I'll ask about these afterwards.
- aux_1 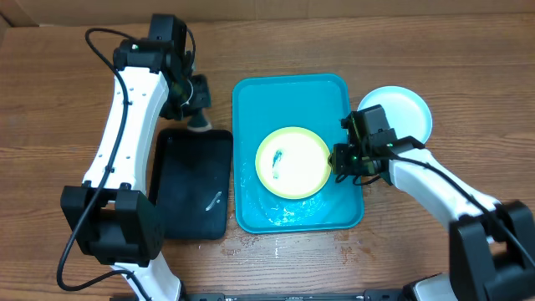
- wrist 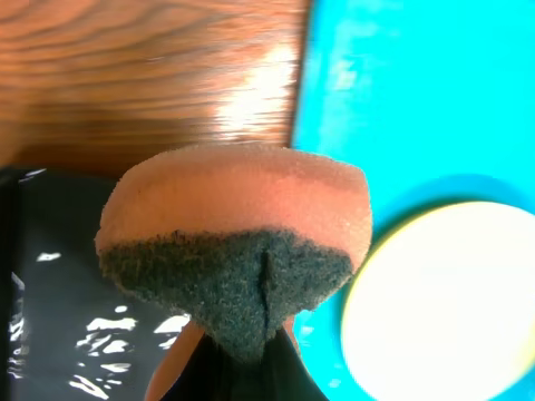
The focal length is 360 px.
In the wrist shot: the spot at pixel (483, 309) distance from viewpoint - 319 mm
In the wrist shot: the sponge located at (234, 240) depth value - 66 mm
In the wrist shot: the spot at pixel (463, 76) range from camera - 263 mm
